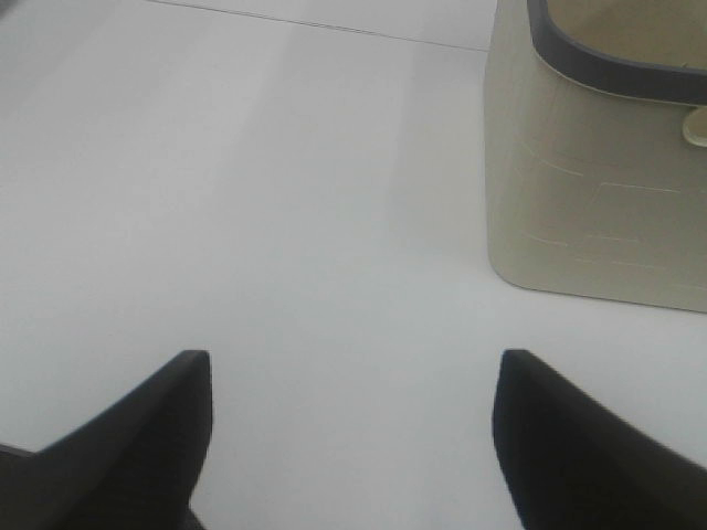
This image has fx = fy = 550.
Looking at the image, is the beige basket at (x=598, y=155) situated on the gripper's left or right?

right

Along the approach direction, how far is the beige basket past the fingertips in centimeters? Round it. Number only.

22

